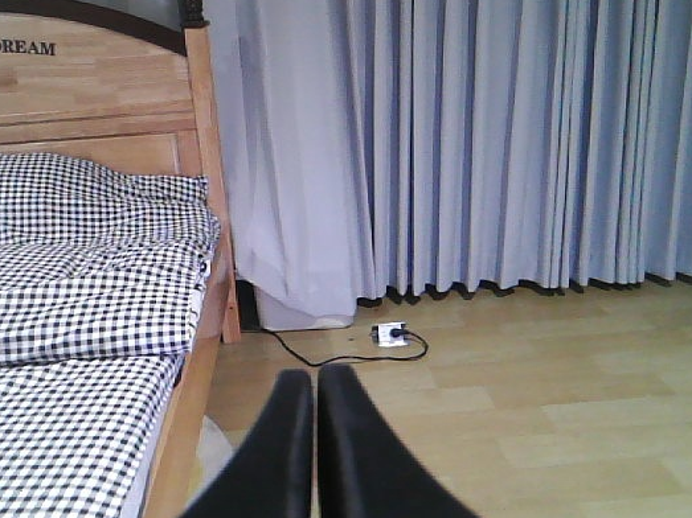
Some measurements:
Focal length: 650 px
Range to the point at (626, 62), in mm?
~2247 millimeters.
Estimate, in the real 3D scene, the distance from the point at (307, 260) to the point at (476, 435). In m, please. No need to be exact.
~0.80 meters.
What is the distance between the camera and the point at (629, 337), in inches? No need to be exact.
~86 inches.
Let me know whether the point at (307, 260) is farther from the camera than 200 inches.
No.
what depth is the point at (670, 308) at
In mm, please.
~2353 millimeters.
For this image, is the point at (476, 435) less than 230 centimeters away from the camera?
Yes.
